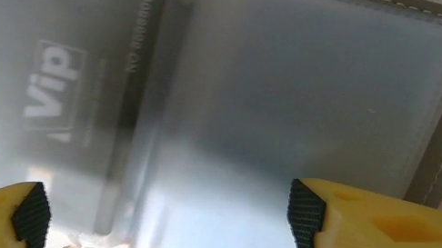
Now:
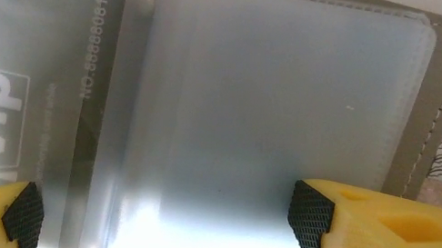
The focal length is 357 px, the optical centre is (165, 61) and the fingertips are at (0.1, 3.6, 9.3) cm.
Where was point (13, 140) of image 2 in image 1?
[68, 105]
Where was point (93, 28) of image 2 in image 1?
[140, 12]
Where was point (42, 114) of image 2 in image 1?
[94, 84]
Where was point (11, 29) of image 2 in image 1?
[74, 12]
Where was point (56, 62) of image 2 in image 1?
[108, 40]
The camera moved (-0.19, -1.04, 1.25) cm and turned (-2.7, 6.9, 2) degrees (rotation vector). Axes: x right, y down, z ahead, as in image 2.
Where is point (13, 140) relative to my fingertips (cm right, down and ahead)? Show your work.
In image 1: (68, 105)
Lens distortion: small
Corrected for the turn = (68, 105) rotated by (2.7, -6.9, -2) degrees = (22, 94)
Disparity in y = 94 − 140 = -46 px
Pixels from centre = 94 − 61 = 33 px
Depth = (focal length × move down − pixels from centre × move ahead) / disparity = (357 × (-1.04) − 33 × 1.25) / (-46) = (-371.28 − 41.25) / (-46) = -412.53 / (-46) = 9.0 cm
Right of the camera = (x − centre x) × depth / focal length = (13 − 165) × 9.0 / 357 = -3.8 cm
Down from the camera = (y − centre y) × depth / focal length = (140 − 61) × 9.0 / 357 = 2.0 cm
Offset = (right, down, depth) − fingertips = (-3.8, 2.0, 9.0) − (0.1, 3.6, 9.3) = (-3.9, -1.6, -0.3) cm
Would the fingertips close on that exact spot? maybe
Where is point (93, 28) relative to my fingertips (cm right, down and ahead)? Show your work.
In image 1: (140, 12)
Lens distortion: small
Corrected for the turn = (140, 12) rotated by (2.7, -6.9, -2) degrees = (94, -5)
Disparity in y = -5 − 28 = -33 px
Pixels from centre = -5 − 61 = -66 px
Depth = (focal length × move down − pixels from centre × move ahead) / disparity = (357 × (-1.04) − (-66) × 1.25) / (-33) = (-371.28 − (-82.5)) / (-33) = -288.78 / (-33) = 8.8 cm
Right of the camera = (x − centre x) × depth / focal length = (93 − 165) × 8.8 / 357 = -1.8 cm
Down from the camera = (y − centre y) × depth / focal length = (28 − 61) × 8.8 / 357 = -0.8 cm
Offset = (right, down, depth) − fingertips = (-1.8, -0.8, 8.8) − (0.1, 3.6, 9.3) = (-1.9, -4.4, -0.5) cm
Would the fingertips close on that exact spot? no
